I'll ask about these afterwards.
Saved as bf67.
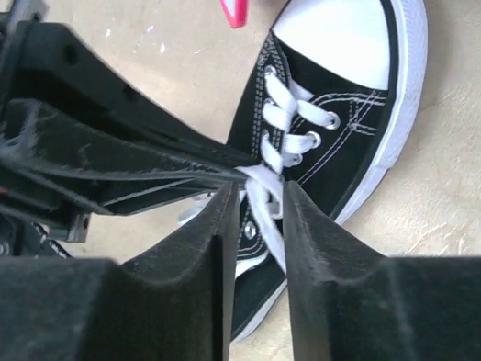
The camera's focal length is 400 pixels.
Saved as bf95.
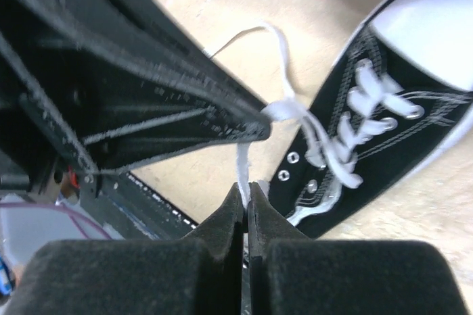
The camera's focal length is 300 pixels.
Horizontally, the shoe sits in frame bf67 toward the right.
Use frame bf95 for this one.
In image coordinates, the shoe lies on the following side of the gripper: right.
